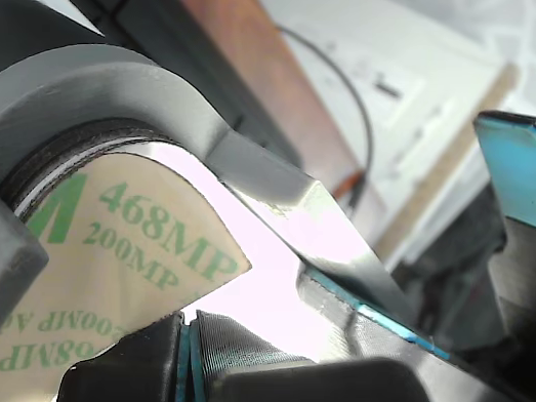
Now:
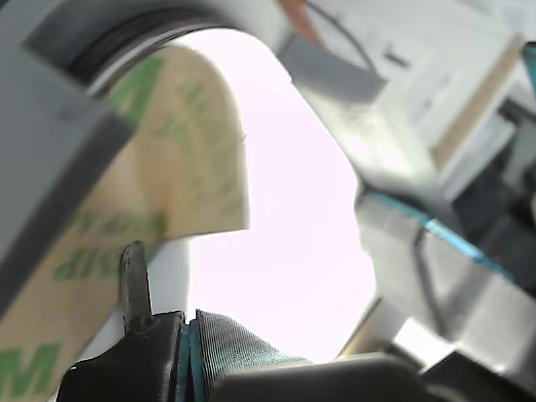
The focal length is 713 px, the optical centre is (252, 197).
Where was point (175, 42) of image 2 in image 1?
[99, 158]
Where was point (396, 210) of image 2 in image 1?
[331, 292]
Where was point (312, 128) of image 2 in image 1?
[245, 219]
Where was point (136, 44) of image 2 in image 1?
[60, 162]
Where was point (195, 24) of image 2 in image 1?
[119, 138]
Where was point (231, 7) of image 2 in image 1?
[158, 115]
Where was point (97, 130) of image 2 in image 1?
[13, 262]
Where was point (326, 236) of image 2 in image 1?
[269, 312]
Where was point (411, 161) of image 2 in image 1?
[348, 247]
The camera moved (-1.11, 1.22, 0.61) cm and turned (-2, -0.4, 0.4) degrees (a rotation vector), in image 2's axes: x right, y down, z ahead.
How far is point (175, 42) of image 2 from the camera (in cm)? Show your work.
Match in image 1: (99, 158)
Lens distortion: small
Corrected for the turn = (99, 158) rotated by (2, 0.4, -0.4) degrees = (103, 134)
Parallax in y = 134 - 42 = 92 px
Pixels from centre = 134 - 197 = -63 px
Depth = (focal length * move down - pixels from centre * move ahead) / parallax = (713 * 1.22 - (-63) * 0.61) / 92 = (869.86 - (-38.43)) / 92 = 908.29 / 92 = 9.9 cm
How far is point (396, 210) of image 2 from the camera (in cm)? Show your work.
Match in image 1: (331, 292)
Lens distortion: small
Corrected for the turn = (331, 292) rotated by (2, 0.4, -0.4) degrees = (336, 266)
Parallax in x = 336 - 396 = -60 px
Pixels from centre = 336 - 252 = 84 px
Depth = (focal length * move right - pixels from centre * move ahead) / parallax = (713 * (-1.11) - 84 * 0.61) / (-60) = (-791.43 - 51.24) / (-60) = -842.67 / (-60) = 14.0 cm
